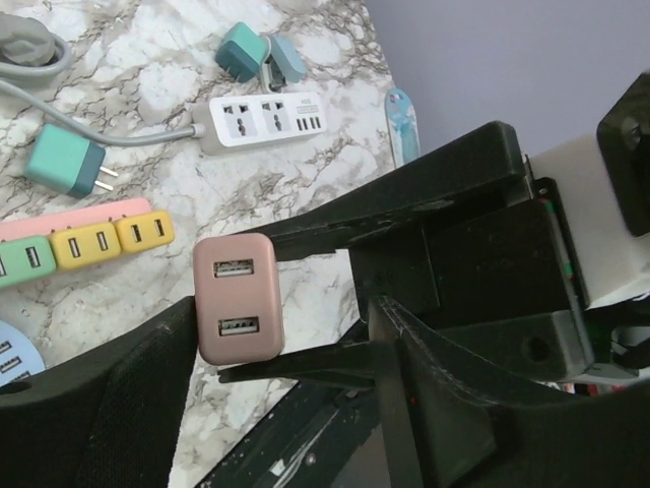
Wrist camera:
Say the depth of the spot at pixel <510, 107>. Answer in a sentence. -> I'd say 0.660 m.
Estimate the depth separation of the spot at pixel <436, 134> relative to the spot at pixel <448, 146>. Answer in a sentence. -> My estimate is 0.581 m.
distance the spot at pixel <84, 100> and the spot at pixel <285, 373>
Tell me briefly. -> Around 0.316 m, point to point.
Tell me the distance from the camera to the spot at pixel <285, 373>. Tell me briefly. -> 0.164 m.
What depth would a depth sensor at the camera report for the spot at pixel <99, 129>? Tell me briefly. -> Estimated at 0.362 m.
